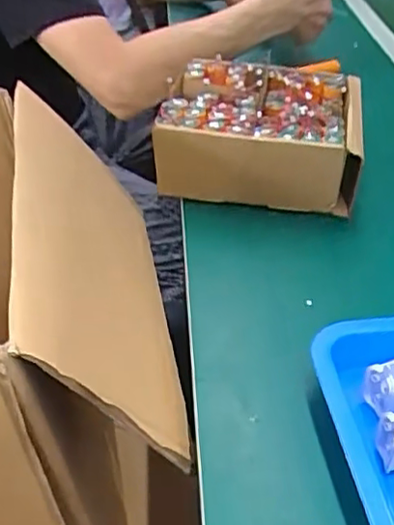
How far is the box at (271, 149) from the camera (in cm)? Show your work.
Edge pixels: (151, 138), (363, 138)
True span ≈ 22.6 cm
Span in the image = 363 - 151 = 212 px
Focal length ≈ 620 px
Distance = focal length · true span / span in the image = 620 · 22.6 / 212 = 66.1 cm
